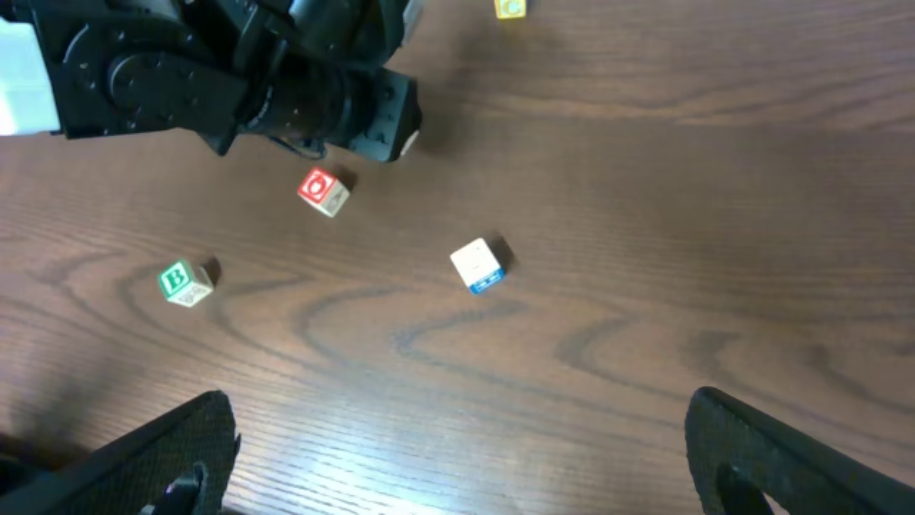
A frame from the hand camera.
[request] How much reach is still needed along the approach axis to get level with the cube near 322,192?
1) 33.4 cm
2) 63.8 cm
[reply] 1
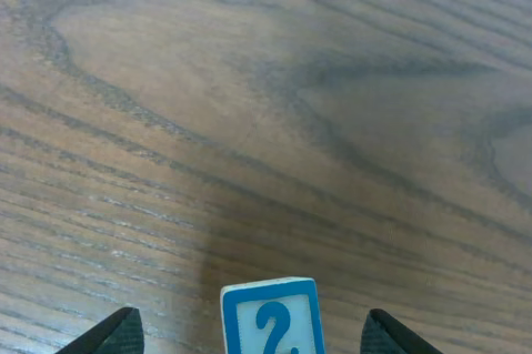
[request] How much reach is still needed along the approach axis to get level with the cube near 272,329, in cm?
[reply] 1.0 cm
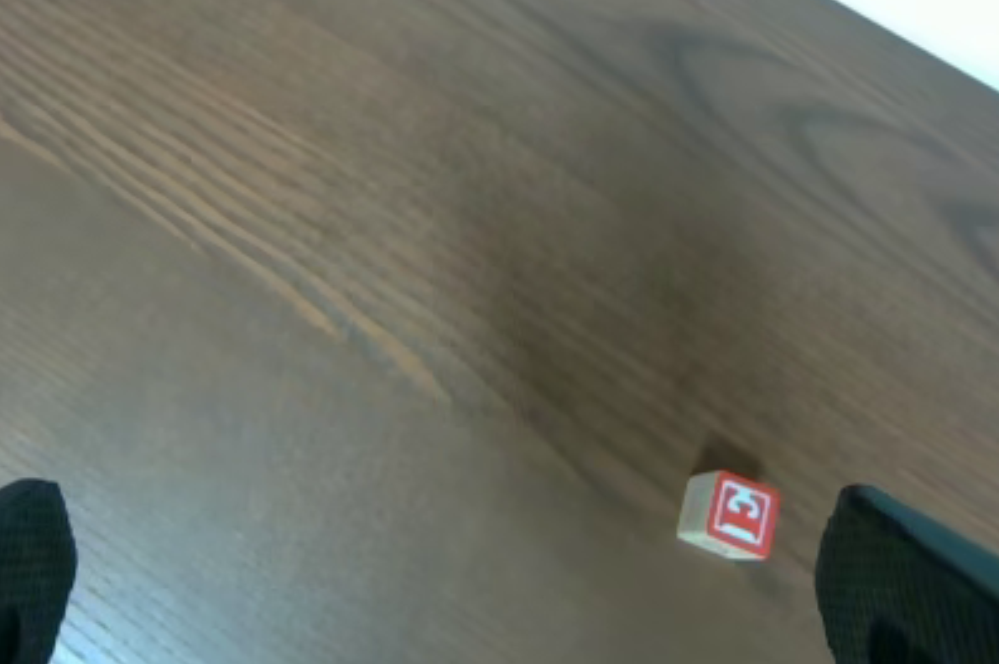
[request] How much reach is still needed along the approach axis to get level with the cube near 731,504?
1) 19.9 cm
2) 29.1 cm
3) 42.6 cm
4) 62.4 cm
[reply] 1
